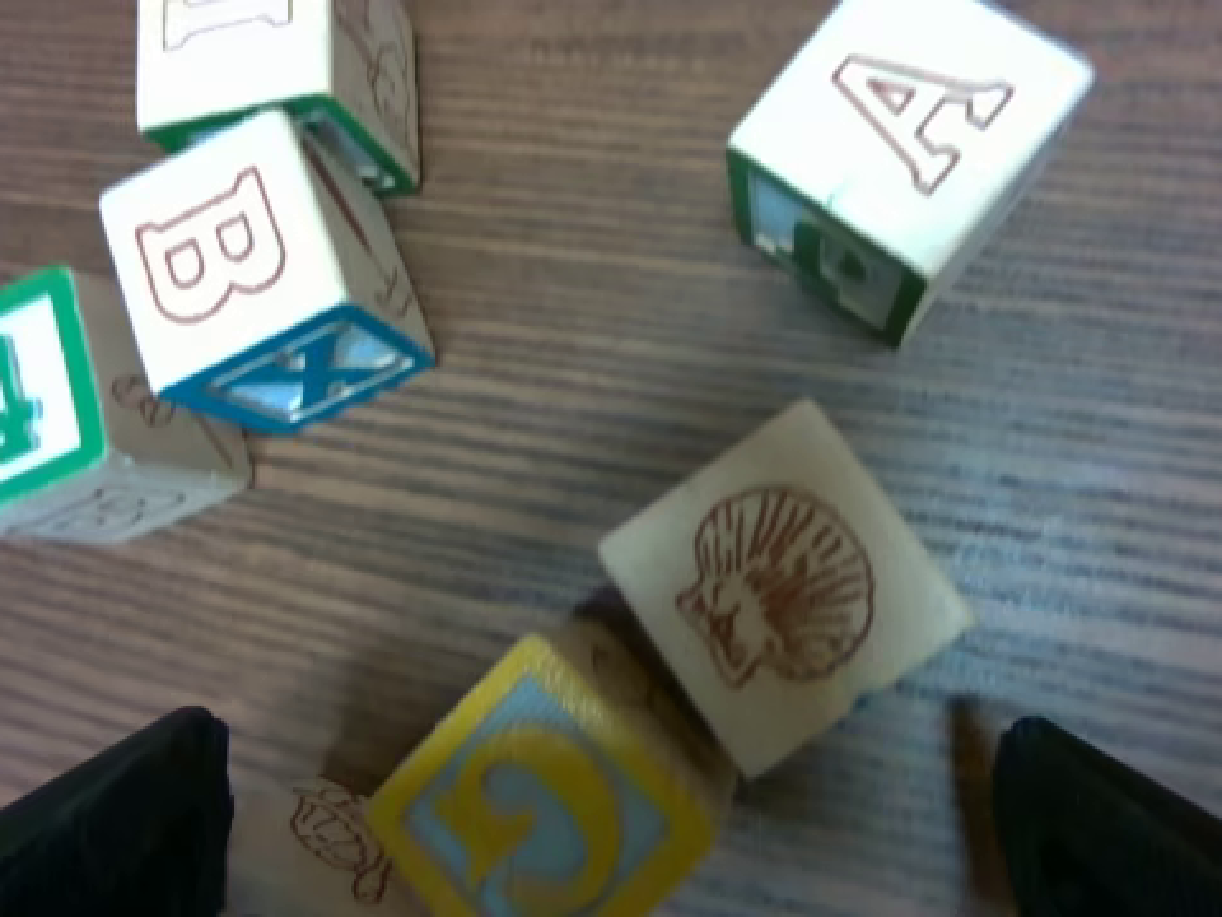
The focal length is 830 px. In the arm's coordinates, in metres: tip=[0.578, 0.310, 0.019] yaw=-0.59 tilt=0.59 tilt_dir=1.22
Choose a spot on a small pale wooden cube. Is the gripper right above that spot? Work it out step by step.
Small pale wooden cube: pixel (782, 584)
Where the gripper would land: (630, 758)
Gap right in the picture: about 0.018 m
Gap up in the picture: about 0.020 m
Picture right, in the arm's axes = (cos(yaw), sin(yaw)) = (cos(-0.59), sin(-0.59)) = (0.831, -0.556)
Picture up, in the arm's axes = (-sin(yaw), cos(yaw)) = (0.556, 0.831)
Move = gap right * picture right + gap up * picture up = 0.018 * (0.831, -0.556) + 0.020 * (0.556, 0.831) = (0.026, 0.007) m
Goal = tip + move = (0.578, 0.310) + (0.026, 0.007) = (0.604, 0.317) m
Length of the move = sqrt(0.026^2 + 0.007^2) = 0.027 m
Lined up (within 0.02 m)? 0.027 >= 0.02, so no
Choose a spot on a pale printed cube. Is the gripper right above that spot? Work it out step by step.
Pale printed cube: pixel (235, 54)
Where the gripper would land: (630, 758)
Gap right in the picture: about -0.054 m
Gap up in the picture: about 0.089 m
Picture right, in the arm's axes = (cos(yaw), sin(yaw)) = (cos(-0.59), sin(-0.59)) = (0.831, -0.556)
Picture up, in the arm's axes = (-sin(yaw), cos(yaw)) = (0.556, 0.831)
Move = gap right * picture right + gap up * picture up = -0.054 * (0.831, -0.556) + 0.089 * (0.556, 0.831) = (0.005, 0.104) m
Goal = tip + move = (0.578, 0.310) + (0.005, 0.104) = (0.583, 0.414) m
Length of the move = sqrt(0.005^2 + 0.104^2) = 0.104 m
Lined up (within 0.02 m)? 0.104 >= 0.02, so no
